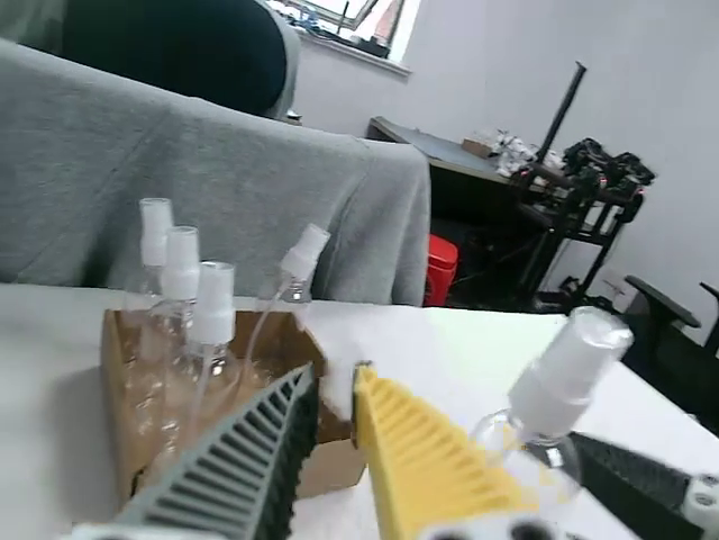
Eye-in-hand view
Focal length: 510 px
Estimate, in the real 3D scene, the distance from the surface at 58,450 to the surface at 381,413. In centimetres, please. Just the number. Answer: 29.9
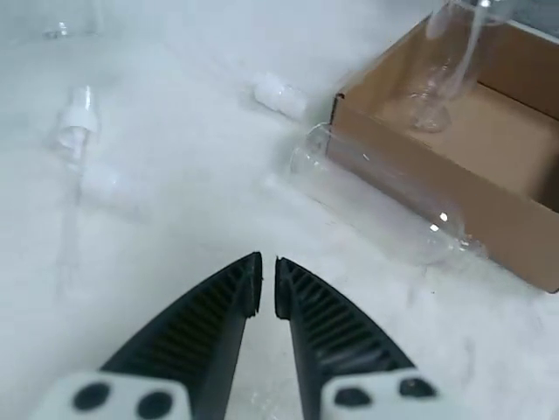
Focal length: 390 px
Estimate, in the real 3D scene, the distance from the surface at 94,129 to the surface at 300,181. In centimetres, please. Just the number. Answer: 14.4
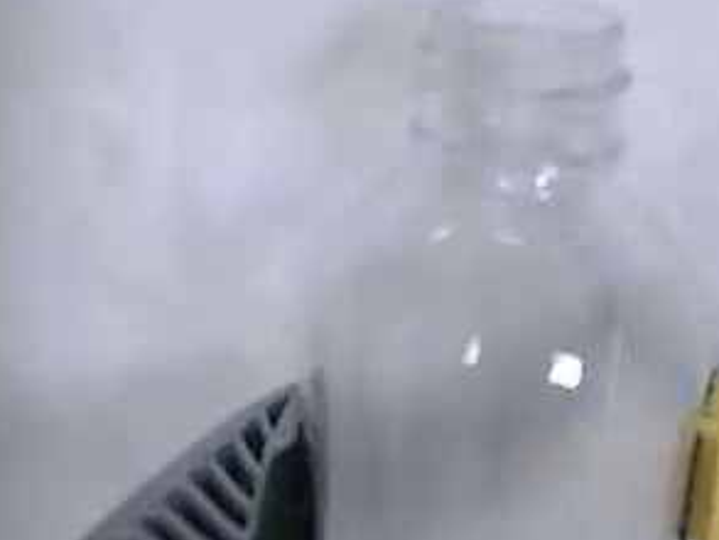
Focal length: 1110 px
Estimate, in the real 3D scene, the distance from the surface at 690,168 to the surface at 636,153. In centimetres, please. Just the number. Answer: 0.7
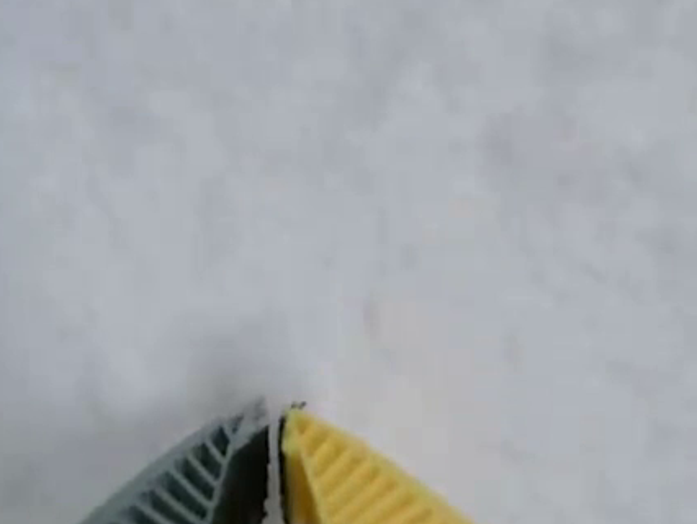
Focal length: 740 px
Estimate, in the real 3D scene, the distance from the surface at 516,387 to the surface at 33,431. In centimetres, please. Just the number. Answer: 8.9
